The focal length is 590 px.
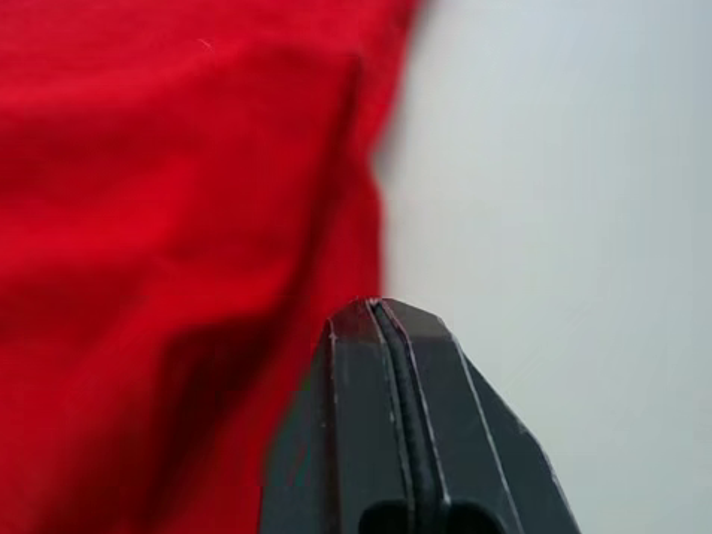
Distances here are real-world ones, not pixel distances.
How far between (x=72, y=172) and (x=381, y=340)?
87mm

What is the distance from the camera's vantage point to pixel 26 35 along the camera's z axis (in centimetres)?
16.0

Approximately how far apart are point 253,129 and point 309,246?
3.0 centimetres

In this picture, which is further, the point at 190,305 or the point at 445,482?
the point at 190,305

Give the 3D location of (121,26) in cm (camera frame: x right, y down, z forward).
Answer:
(-6.6, -6.8, 16.2)

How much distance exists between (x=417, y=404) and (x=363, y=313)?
0.072 feet

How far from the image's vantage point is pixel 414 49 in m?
0.159

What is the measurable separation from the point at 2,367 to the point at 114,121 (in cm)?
6.2

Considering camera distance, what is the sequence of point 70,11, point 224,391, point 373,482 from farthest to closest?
1. point 70,11
2. point 224,391
3. point 373,482

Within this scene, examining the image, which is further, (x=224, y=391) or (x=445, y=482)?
(x=224, y=391)

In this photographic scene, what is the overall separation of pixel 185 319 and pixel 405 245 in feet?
0.156

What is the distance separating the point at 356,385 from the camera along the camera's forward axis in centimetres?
6.7

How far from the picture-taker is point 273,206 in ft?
0.355

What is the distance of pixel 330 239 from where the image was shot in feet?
0.362

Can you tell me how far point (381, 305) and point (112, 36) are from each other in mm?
123

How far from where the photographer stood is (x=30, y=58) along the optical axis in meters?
0.154

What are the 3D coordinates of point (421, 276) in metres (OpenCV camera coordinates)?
(0.013, 0.002, 0.117)

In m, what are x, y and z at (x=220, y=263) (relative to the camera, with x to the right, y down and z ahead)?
(-0.024, -0.001, 0.101)

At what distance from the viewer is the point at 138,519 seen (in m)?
0.085

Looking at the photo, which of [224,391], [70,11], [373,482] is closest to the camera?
[373,482]

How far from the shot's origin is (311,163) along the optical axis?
115mm

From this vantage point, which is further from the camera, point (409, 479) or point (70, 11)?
point (70, 11)

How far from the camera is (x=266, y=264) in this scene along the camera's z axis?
102mm
